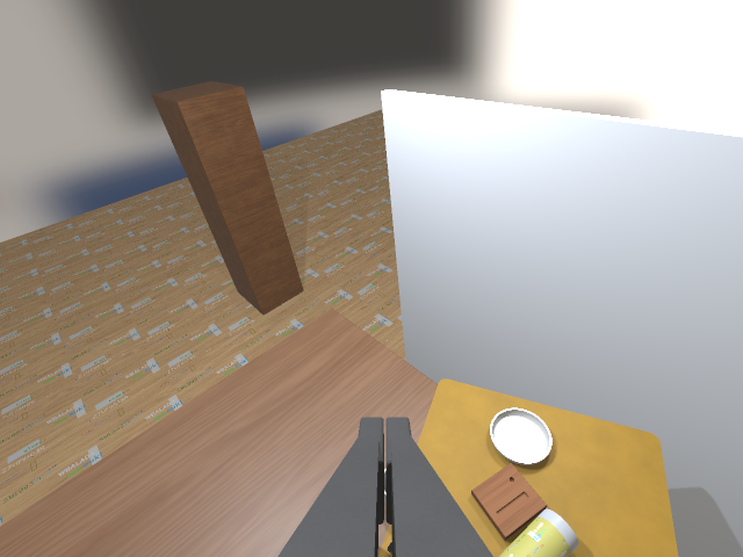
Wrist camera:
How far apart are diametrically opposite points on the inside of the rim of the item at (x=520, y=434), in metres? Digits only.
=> 0.085
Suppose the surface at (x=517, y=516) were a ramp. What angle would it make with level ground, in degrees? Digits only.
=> 0
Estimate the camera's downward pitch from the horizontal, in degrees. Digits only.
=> 37
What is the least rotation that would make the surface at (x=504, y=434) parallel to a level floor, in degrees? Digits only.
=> 0
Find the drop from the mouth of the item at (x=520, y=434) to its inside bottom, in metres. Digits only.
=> 0.012
